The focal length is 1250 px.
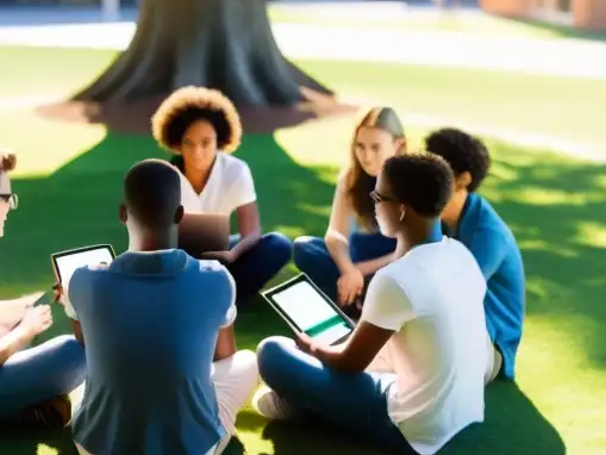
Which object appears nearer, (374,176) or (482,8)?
(374,176)

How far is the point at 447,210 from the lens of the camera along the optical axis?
5.72 metres

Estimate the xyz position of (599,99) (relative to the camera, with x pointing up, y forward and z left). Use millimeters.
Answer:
(1784, 17580, -4131)

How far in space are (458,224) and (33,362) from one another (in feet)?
6.52

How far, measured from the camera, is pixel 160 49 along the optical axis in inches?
621

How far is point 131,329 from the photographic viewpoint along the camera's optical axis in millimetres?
4445

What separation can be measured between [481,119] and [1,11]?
26281mm

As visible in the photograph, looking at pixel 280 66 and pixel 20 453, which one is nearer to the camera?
pixel 20 453

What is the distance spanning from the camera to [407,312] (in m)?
4.65

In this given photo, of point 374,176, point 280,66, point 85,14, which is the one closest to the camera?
point 374,176

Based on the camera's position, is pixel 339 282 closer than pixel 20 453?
No

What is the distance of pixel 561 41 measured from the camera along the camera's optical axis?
27755 millimetres

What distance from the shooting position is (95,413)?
4.73 m

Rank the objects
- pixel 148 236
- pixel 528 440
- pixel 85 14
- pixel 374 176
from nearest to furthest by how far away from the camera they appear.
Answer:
pixel 148 236
pixel 528 440
pixel 374 176
pixel 85 14

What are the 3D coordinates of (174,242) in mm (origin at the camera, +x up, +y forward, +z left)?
(-55, 4610, 477)

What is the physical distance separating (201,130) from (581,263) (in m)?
3.23

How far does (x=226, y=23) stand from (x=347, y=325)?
10.6 metres

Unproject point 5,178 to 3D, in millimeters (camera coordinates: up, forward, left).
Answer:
(193, 4831, 1162)

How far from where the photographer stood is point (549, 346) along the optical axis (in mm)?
6713

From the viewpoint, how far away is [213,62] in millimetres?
15639

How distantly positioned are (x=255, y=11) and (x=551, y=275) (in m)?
8.75

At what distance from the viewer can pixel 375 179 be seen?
641 cm

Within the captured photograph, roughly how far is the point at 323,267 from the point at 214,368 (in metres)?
1.83
